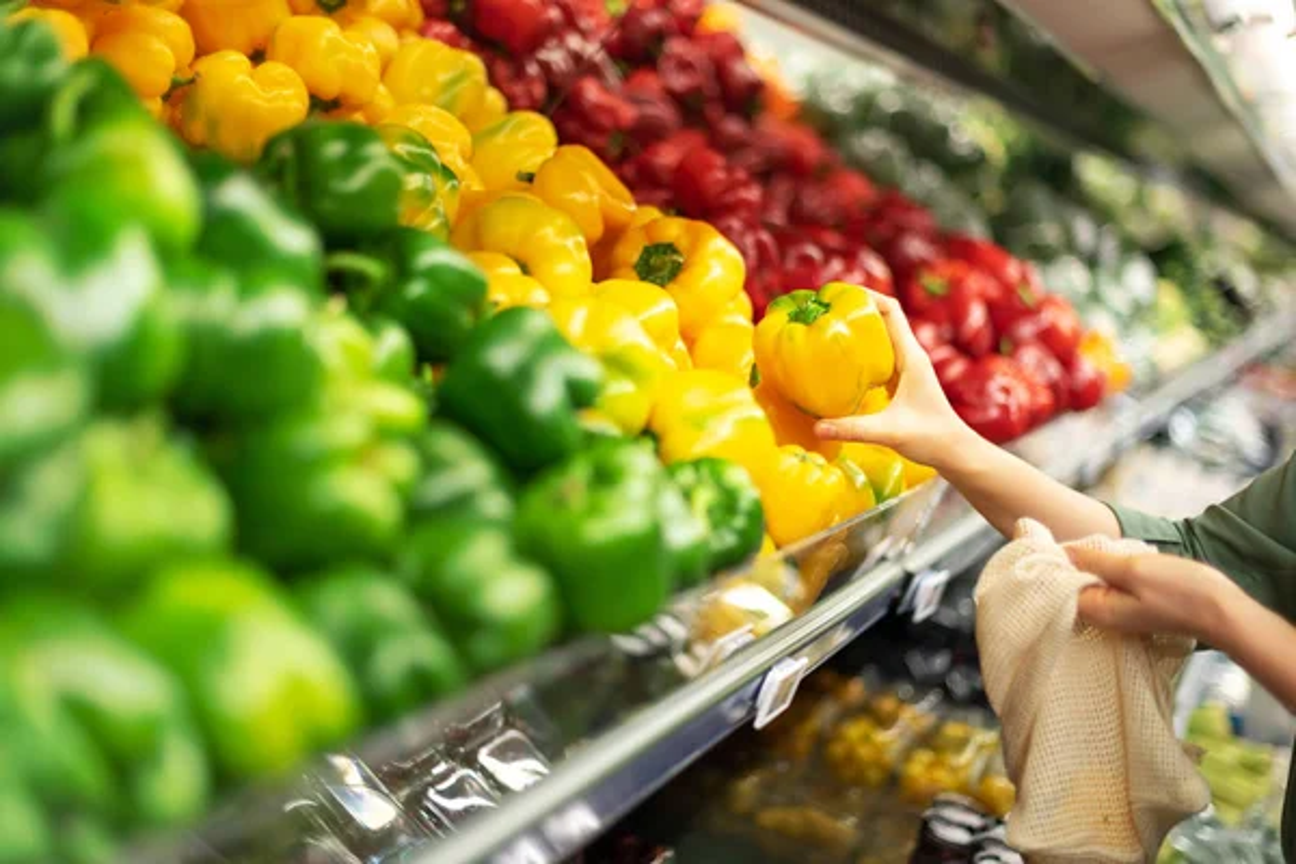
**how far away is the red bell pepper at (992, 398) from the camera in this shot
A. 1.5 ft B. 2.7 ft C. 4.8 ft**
C

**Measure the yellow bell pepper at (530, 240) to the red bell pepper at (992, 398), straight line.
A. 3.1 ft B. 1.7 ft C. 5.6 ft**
B

